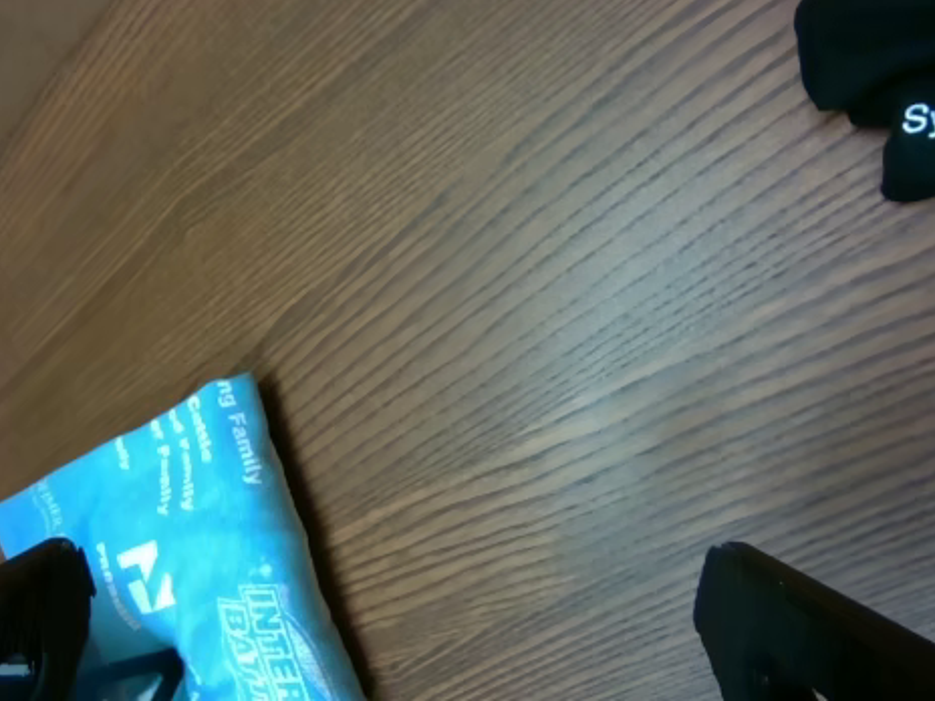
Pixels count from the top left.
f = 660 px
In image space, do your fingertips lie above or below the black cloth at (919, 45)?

In the photo, the fingertips are below the black cloth at (919, 45).

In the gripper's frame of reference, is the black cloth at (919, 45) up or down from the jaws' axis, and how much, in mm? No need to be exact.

Estimate: 70 millimeters up.

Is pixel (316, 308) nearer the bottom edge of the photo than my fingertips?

No.

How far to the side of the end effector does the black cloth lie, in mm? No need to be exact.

Around 166 millimeters to the right.

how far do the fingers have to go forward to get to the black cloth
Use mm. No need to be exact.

It's 155 millimeters.

